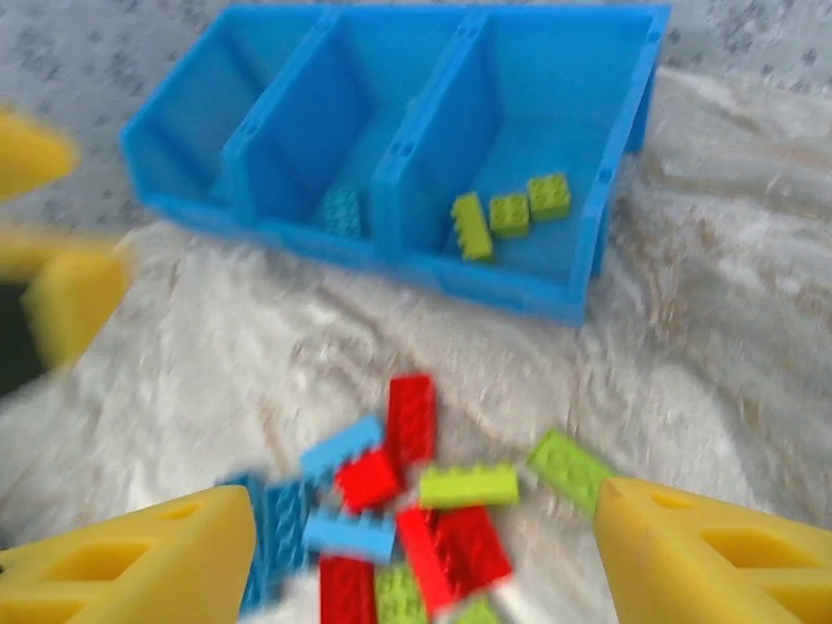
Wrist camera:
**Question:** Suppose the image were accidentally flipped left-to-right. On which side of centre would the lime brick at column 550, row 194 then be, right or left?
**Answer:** Left.

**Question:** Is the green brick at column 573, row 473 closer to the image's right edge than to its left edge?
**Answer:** Yes.

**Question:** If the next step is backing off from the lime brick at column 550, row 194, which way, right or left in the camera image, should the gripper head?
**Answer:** Left.

